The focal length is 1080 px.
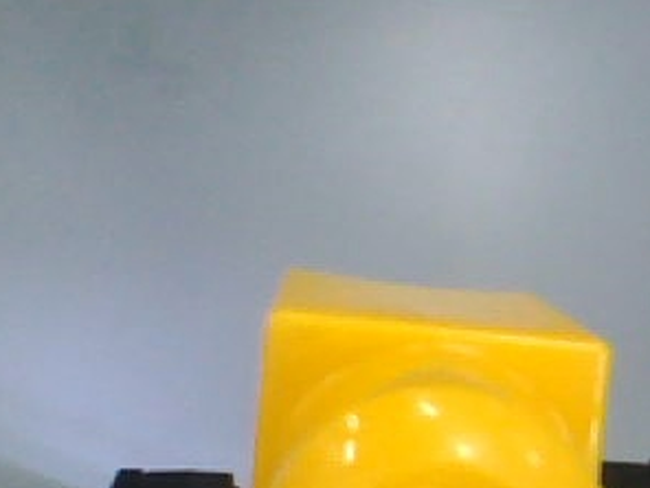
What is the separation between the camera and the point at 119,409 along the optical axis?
106.8 centimetres

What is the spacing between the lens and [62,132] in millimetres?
1112

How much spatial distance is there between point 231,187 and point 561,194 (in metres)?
0.341

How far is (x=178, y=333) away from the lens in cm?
108.2

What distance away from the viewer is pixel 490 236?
1110mm

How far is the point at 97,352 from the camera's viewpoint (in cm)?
107.6

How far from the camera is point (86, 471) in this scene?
3.471 ft

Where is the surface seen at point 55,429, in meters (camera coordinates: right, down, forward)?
(-0.256, 0.179, 1.064)

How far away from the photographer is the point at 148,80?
3.696ft

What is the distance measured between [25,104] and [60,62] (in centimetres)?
5.5

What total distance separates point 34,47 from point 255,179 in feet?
0.851

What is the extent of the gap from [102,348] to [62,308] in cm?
5.5

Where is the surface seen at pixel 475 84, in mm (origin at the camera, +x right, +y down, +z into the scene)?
(160, -168, 1141)

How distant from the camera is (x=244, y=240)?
1.100m

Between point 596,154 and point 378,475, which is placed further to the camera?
point 596,154

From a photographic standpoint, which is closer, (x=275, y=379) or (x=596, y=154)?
(x=275, y=379)

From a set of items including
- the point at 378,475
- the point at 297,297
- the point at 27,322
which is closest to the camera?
the point at 378,475

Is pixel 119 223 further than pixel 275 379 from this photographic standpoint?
Yes

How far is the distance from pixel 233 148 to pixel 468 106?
24.9 cm

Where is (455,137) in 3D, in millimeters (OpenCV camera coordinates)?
(137, -111, 1128)

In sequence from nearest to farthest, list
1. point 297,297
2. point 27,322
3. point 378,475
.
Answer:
point 378,475 < point 297,297 < point 27,322

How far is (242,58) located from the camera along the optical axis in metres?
1.137
